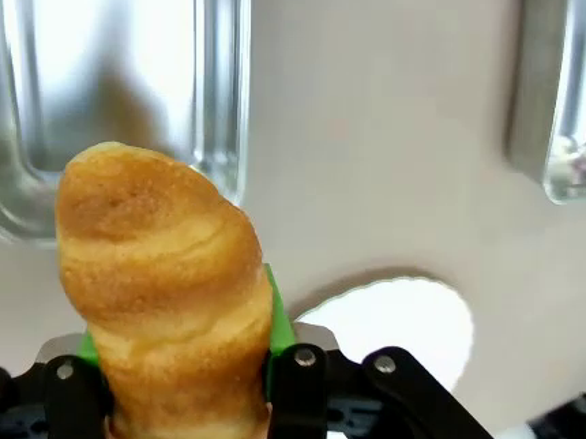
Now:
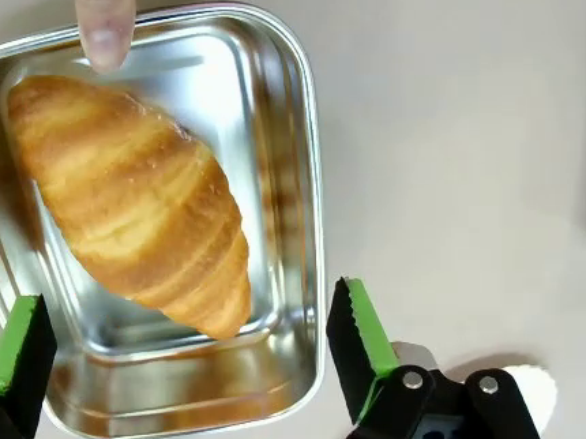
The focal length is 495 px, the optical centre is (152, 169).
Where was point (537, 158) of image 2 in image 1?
[448, 65]
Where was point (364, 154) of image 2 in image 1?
[290, 17]
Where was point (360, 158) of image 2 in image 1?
[286, 20]
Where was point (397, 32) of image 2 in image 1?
out of view
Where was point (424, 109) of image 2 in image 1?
out of view
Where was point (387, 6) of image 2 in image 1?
out of view
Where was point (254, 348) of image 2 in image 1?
hidden
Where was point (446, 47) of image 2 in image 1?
out of view
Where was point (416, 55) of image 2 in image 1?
out of view
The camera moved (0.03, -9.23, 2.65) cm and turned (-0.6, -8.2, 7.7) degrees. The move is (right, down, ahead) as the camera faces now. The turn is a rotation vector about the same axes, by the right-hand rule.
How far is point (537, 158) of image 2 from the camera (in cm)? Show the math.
In image 1: (448, 65)
Lens distortion: too large to triangulate
Estimated depth ≈ 22.0 cm
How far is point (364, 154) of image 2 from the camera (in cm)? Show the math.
In image 1: (290, 17)
Lens distortion: too large to triangulate
Estimated depth ≈ 22.0 cm
